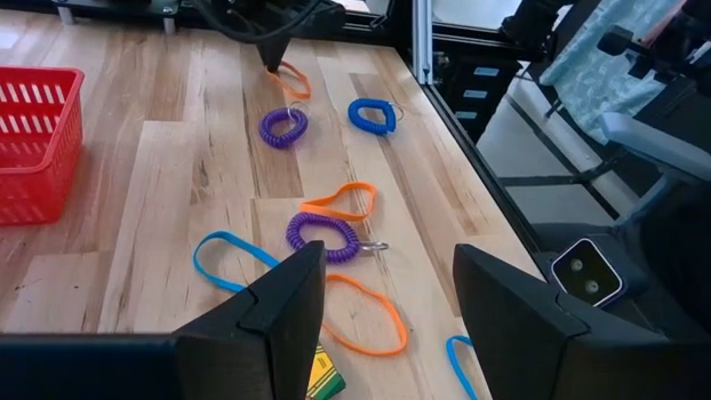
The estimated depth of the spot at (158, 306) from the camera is 8.8 in.
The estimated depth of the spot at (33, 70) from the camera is 10.4 in.
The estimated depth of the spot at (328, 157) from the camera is 13.8 in.
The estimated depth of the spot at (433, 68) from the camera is 24.0 in.
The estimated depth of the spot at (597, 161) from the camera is 85.8 in.
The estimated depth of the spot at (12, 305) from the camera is 8.1 in.
